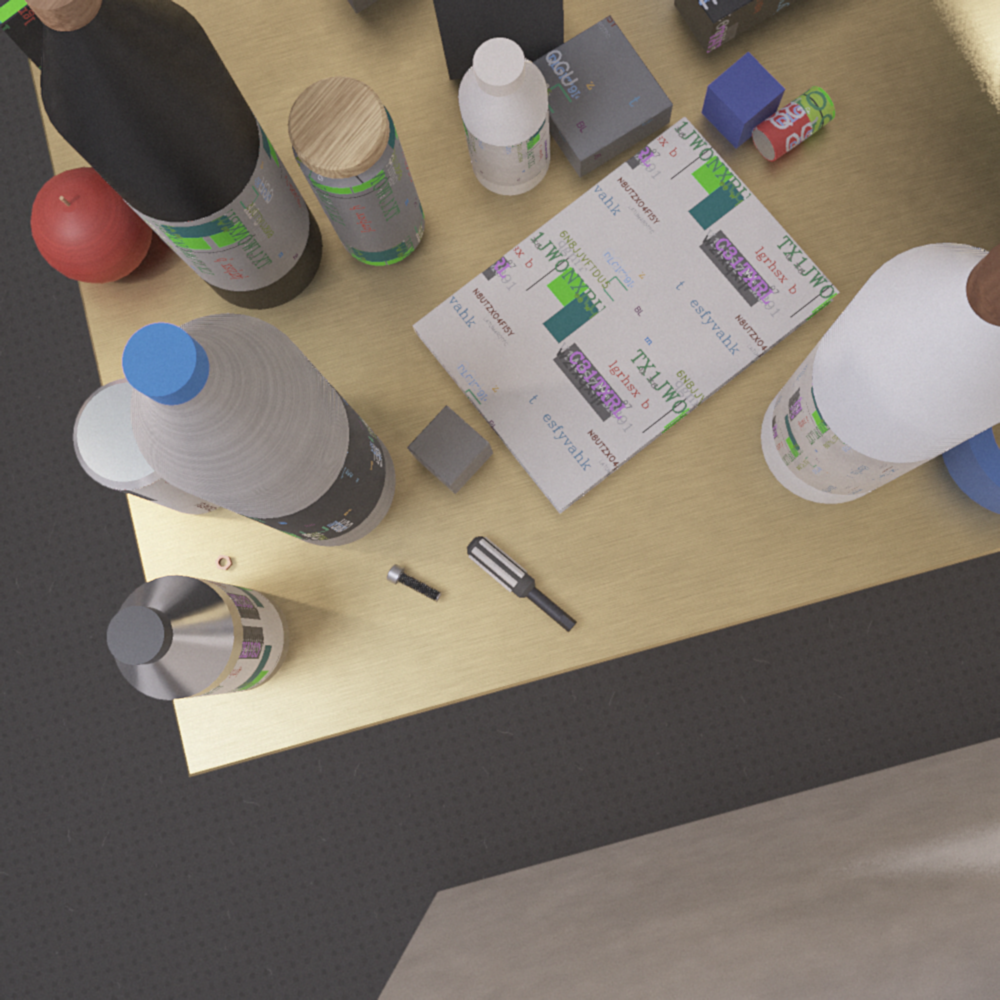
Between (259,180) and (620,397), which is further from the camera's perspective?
(620,397)

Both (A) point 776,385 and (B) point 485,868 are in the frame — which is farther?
(B) point 485,868

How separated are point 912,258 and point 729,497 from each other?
260 mm

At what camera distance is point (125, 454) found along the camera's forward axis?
620mm

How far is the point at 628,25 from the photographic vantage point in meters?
0.767

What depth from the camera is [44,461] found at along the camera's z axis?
1.667m

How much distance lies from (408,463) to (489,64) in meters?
0.257

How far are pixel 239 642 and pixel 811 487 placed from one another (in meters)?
0.359

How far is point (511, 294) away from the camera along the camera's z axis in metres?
0.727

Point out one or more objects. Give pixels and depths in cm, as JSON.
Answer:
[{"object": "bottle", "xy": [197, 638], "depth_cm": 58.3}]

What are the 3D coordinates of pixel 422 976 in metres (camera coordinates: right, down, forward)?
(-0.079, 0.484, 1.102)

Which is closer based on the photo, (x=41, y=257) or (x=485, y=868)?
(x=485, y=868)

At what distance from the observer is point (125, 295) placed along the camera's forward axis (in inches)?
30.05

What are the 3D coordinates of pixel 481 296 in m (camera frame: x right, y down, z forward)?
(-0.012, -0.137, 0.728)

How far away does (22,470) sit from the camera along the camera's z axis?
1667 millimetres

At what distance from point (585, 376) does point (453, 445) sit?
0.330 feet

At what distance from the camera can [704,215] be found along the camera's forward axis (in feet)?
2.382

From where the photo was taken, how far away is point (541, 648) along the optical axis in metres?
0.710
